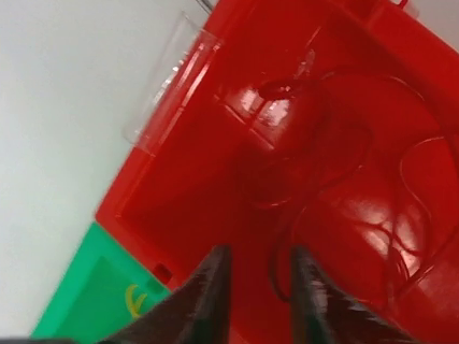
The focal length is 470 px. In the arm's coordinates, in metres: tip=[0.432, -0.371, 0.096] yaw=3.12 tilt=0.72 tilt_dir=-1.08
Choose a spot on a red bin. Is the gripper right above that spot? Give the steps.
Red bin: pixel (169, 170)
Spot straight below the gripper: (326, 192)
Error right in the image: about -0.040 m
Error up in the image: about 0.021 m
Image right, in the arm's axes = (cos(yaw), sin(yaw)) = (cos(3.12), sin(3.12)) = (-1.000, 0.022)
Image up, in the arm's axes = (-sin(yaw), cos(yaw)) = (-0.022, -1.000)
Move = error right * image right + error up * image up = -0.040 * (-1.000, 0.022) + 0.021 * (-0.022, -1.000) = (0.040, -0.022) m
Target = tip + move = (0.432, -0.371) + (0.040, -0.022) = (0.472, -0.393) m
Length of the move = sqrt(0.040^2 + (-0.022)^2) = 0.046 m
Lined up (within 0.02 m)? 0.046 >= 0.02, so no
